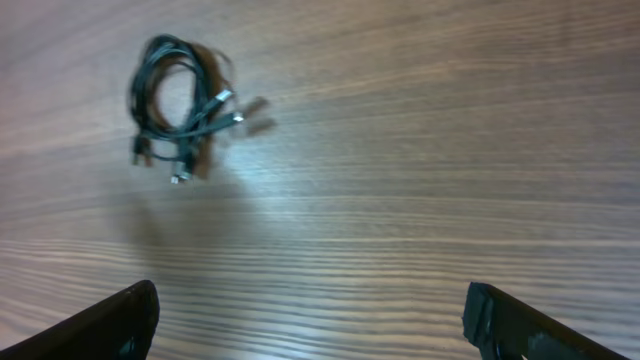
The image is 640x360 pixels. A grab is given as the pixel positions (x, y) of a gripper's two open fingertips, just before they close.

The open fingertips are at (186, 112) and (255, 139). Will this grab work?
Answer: Yes

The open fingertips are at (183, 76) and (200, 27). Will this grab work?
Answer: Yes

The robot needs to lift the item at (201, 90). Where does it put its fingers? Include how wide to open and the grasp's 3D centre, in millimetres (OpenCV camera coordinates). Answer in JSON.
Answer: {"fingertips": [[188, 94], [221, 69]], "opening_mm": 45, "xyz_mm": [-112, -97, 323]}

